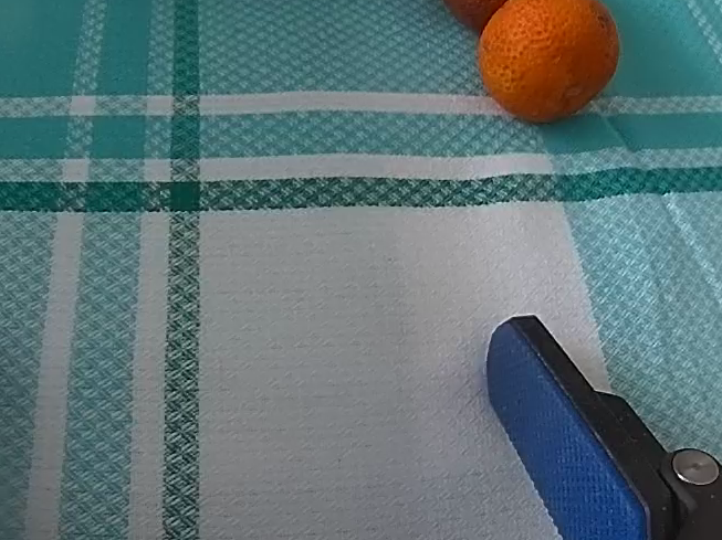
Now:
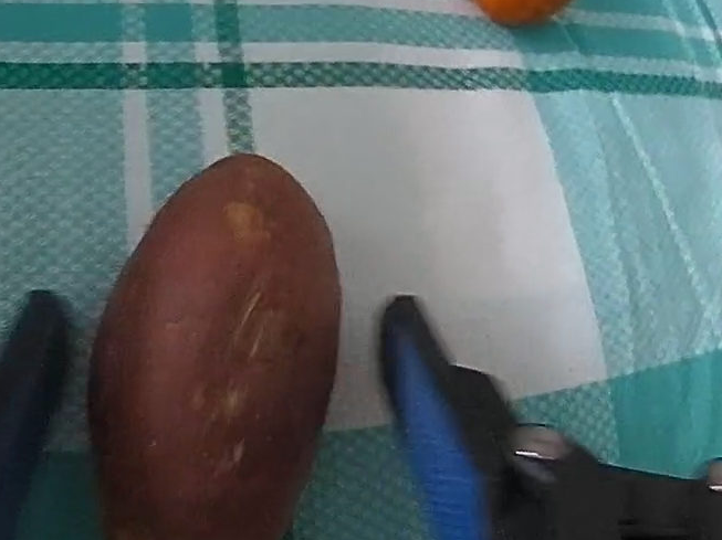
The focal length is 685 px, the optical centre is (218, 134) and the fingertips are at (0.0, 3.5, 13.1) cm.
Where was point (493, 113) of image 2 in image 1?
[510, 231]
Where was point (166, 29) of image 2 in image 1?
[114, 144]
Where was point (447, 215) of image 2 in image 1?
[440, 364]
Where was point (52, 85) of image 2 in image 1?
out of view
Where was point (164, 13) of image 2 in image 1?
[114, 127]
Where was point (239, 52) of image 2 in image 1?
[195, 170]
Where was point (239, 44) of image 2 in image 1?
[196, 161]
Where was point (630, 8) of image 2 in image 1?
[690, 88]
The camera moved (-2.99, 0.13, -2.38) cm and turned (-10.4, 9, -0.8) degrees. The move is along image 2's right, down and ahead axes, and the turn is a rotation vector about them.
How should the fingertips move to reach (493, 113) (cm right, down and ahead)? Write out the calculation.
Match in image 1: (510, 231)
Lens distortion: noticeable, but triangulation still works here
With the camera's turn undone = (510, 231) rotated by (10.4, -9, 0.8) degrees = (387, 107)
Parallax in x = 387 - 493 = -106 px
Pixels from centre = 387 - 218 = 169 px
Depth = (focal length · move right - pixels from centre · move ahead) / parallax = (685 · (-2.99) - 169 · (-2.38)) / (-106) = (-2048.15 - (-402.22)) / (-106) = -1645.93 / (-106) = 15.5 cm
Right of the camera ≈ 6.6 cm
Down from the camera ≈ -0.5 cm
From the fingertips = (right, down, depth) - fingertips = (6.6, -0.5, 15.5) - (0.0, 3.5, 13.1) = (6.6, -4.0, 2.4) cm
Would closing now pinch that exact spot? no
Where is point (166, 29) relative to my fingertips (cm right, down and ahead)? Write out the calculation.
Match in image 1: (114, 144)
Lens distortion: small
With the camera's turn undone = (114, 144) rotated by (10.4, -9, 0.8) degrees = (-2, 14)
Parallax in x = -2 - 166 = -168 px
Pixels from centre = -2 - 218 = -220 px
Depth = (focal length · move right - pixels from centre · move ahead) / parallax = (685 · (-2.99) - (-220) · (-2.38)) / (-168) = (-2048.15 - 523.6) / (-168) = -2571.75 / (-168) = 15.3 cm
Right of the camera = (x - centre x) · depth / focal length = (166 - 218) · 15.3 / 685 = -1.2 cm
Down from the camera = (y - centre y) · depth / focal length = (29 - 134) · 15.3 / 685 = -2.3 cm
From the fingertips = (right, down, depth) - fingertips = (-1.2, -2.3, 15.3) - (0.0, 3.5, 13.1) = (-1.2, -5.8, 2.2) cm
Would closing now pinch that exact spot? no
